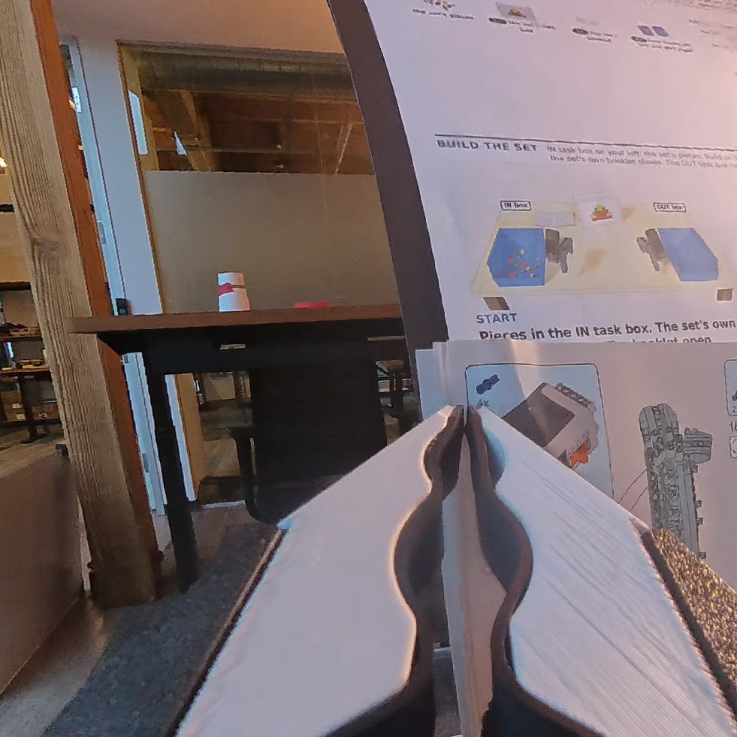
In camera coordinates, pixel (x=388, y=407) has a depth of 109.1 in.
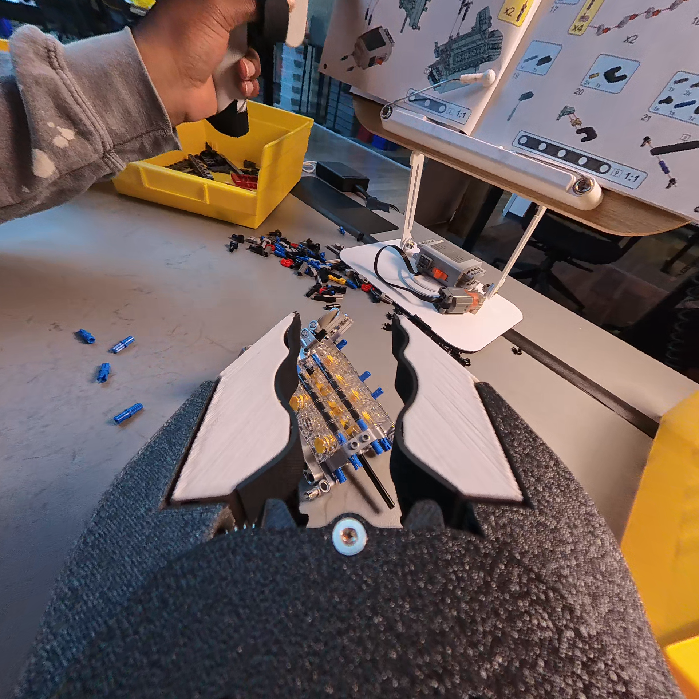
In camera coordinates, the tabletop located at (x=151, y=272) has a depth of 11.5 in.
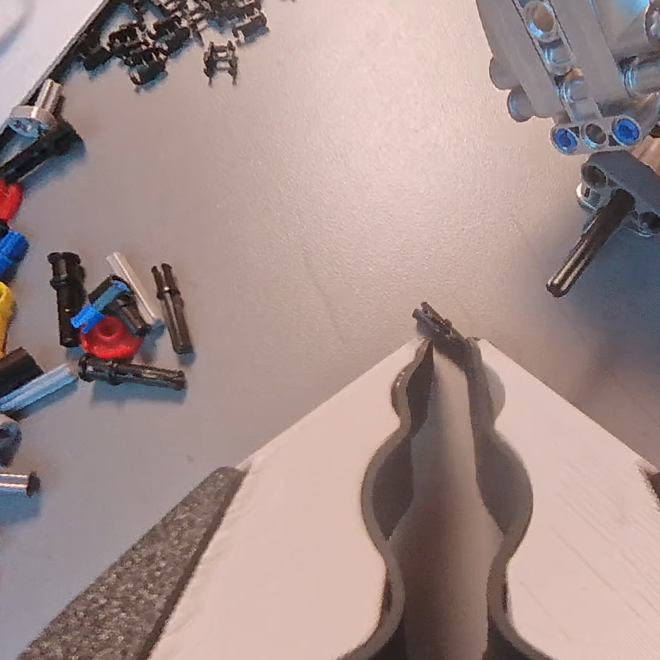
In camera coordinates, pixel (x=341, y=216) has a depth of 6.9 in.
